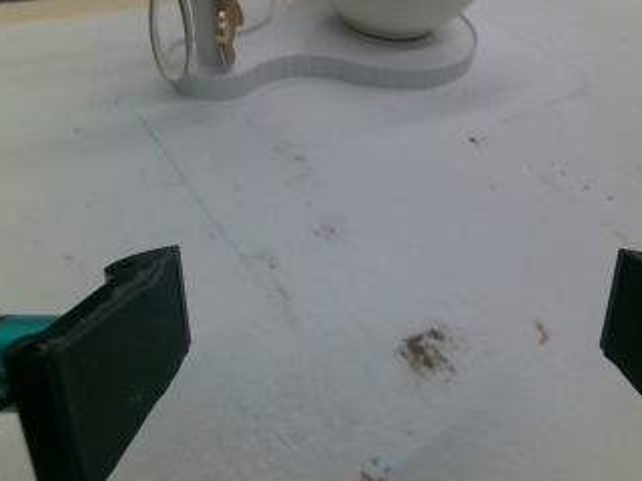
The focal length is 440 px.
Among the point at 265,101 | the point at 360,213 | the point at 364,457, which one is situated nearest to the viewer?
the point at 364,457

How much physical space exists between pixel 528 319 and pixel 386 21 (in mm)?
222

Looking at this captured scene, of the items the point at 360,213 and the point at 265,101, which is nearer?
the point at 360,213

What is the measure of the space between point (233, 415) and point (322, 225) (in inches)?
3.87

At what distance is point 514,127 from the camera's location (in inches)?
11.48

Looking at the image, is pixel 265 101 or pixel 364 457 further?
pixel 265 101

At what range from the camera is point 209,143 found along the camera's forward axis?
0.824ft

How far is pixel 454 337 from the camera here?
18.3cm

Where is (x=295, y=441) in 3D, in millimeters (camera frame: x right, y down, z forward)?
(-9, 70, 153)

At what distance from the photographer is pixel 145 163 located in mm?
236

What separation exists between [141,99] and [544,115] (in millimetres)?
274

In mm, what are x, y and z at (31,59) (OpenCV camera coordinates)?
(-185, -116, 290)

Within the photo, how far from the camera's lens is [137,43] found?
12.36 inches

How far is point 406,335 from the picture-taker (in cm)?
18.2

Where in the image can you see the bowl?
(398,17)

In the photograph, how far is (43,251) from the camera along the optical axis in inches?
7.70

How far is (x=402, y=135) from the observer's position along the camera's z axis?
10.74 inches

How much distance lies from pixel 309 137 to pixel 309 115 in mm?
23
